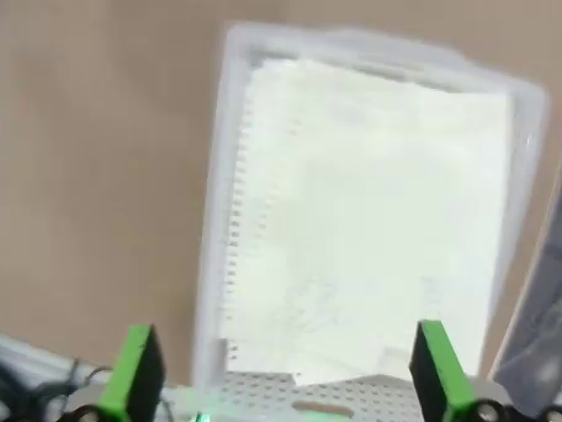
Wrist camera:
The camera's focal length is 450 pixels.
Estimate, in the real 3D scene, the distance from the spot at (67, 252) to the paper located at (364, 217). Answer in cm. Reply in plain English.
roughly 26.8 cm
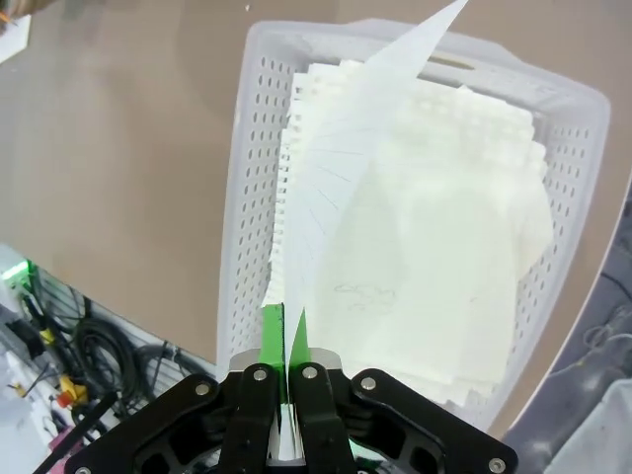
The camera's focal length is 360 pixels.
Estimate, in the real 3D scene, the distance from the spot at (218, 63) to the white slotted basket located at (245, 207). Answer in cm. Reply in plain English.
roughly 13.8 cm
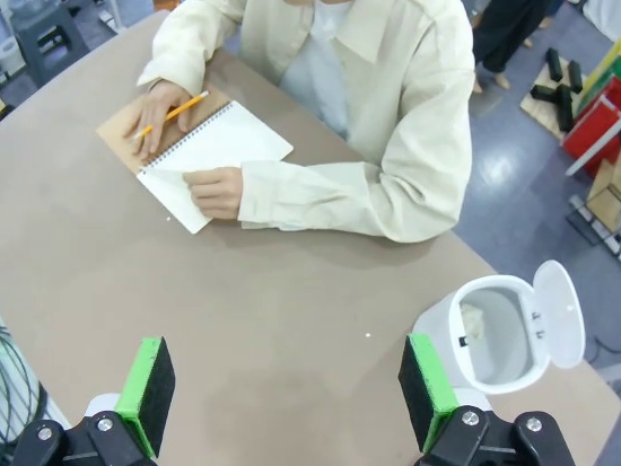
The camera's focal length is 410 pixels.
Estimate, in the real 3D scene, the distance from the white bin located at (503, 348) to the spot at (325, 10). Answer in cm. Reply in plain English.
roughly 54.1 cm
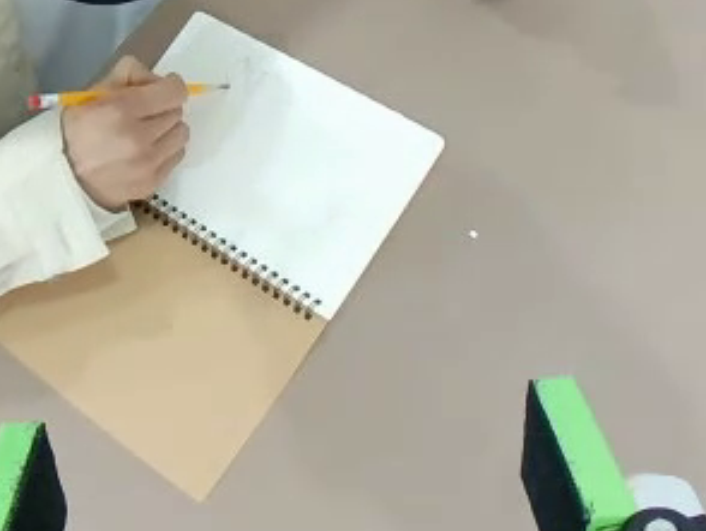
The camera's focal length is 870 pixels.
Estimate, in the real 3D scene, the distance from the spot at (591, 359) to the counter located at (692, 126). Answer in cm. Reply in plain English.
roughly 17.0 cm
